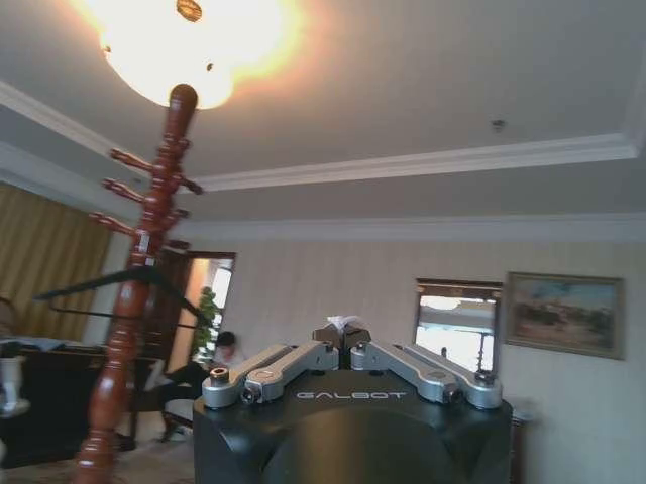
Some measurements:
Input: Looking from the camera, how much further away is the surface at (136,138) than the surface at (153,256)? Measure in feet. Just the number.
Output: 8.3
Input: is the camera less than 5 feet away from the surface at (341,117)
Output: no
Input: For my depth test, please say which of the surface at (248,277) and the surface at (293,89) is the farther object.
Output: surface at (248,277)
Input: For the log: distance between the surface at (270,220) and the surface at (248,277)? Measure in feet. Just the number.
Output: 2.5
Input: How much distance separates the camera from the surface at (270,220)? Measure in feet. Just the number.
Output: 15.8
